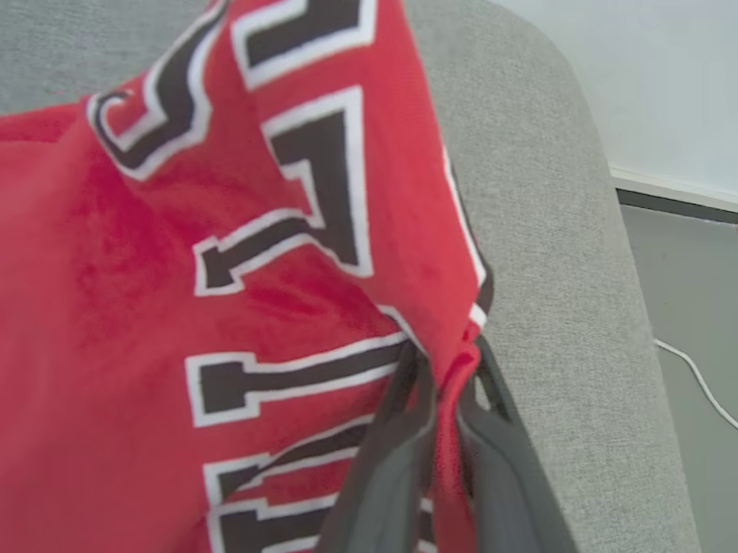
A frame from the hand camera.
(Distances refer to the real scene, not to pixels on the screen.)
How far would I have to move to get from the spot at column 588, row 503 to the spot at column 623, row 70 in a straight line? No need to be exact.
0.51 m.
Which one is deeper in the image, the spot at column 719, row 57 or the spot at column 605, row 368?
The spot at column 719, row 57.
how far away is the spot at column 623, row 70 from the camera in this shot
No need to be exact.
0.53 m.
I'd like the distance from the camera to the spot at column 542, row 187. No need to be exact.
0.27 m.
